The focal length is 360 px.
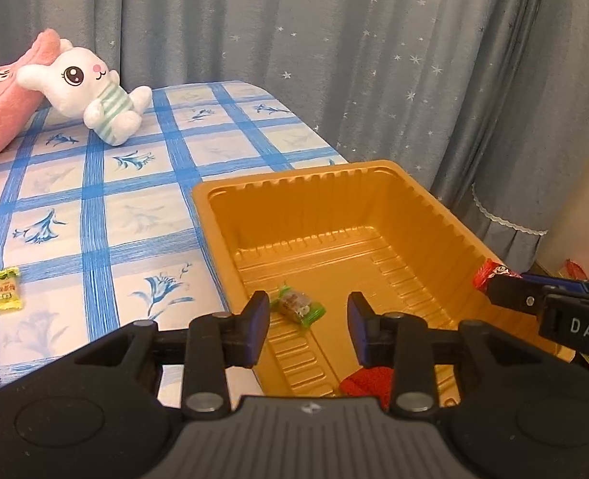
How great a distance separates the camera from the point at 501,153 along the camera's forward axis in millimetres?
1055

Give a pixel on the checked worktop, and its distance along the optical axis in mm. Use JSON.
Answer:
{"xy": [94, 195], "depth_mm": 361}

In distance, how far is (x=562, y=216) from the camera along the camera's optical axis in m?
1.18

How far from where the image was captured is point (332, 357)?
0.26 m

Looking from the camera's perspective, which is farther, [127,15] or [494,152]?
[494,152]

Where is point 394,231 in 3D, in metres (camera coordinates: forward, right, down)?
(0.360, 0.103, -0.008)

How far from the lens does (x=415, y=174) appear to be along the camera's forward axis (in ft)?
3.76

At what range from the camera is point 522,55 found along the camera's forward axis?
873mm

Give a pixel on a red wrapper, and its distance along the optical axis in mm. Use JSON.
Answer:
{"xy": [365, 383], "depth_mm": 232}

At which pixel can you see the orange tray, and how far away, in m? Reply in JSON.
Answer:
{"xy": [319, 192], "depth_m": 0.346}

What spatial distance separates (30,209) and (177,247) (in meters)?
0.19

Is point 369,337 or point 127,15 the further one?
point 127,15

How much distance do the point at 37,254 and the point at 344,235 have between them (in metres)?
0.32

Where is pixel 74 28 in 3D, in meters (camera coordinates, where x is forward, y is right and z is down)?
(0.463, -0.394, -0.359)

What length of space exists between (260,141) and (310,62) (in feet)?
1.30

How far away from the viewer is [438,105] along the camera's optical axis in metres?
0.99

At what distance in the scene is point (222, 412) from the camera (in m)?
0.06

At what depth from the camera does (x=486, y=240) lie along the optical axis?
1.17 m

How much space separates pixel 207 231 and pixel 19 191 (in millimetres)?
293

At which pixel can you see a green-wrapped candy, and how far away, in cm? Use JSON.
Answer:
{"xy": [298, 305], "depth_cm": 27.6}

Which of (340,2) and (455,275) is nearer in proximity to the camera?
(455,275)
